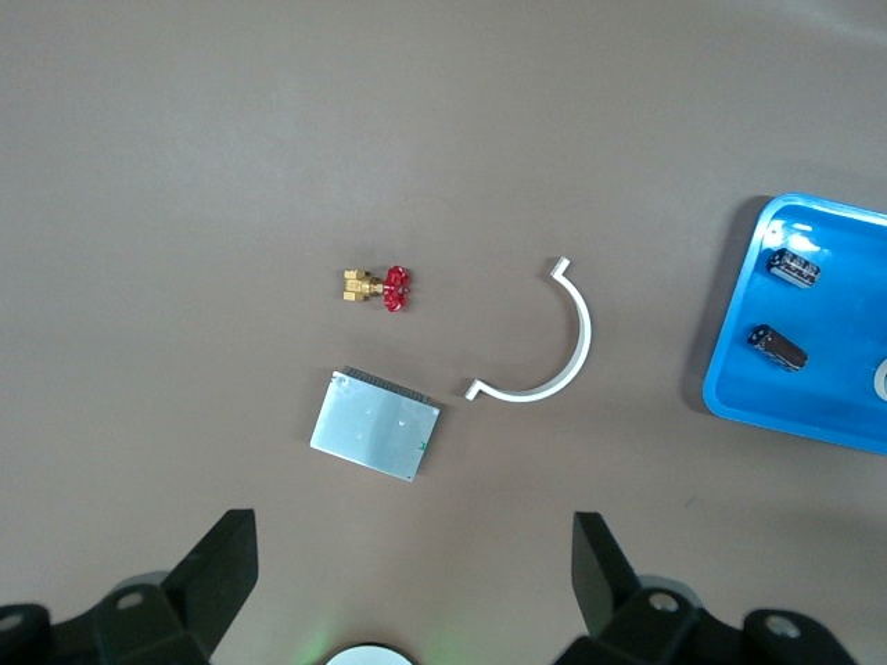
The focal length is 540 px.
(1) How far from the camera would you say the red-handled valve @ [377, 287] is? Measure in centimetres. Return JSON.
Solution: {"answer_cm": 61.1}
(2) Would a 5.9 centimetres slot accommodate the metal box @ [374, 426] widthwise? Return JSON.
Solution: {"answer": false}
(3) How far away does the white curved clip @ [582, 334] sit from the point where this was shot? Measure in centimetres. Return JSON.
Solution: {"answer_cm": 62.4}
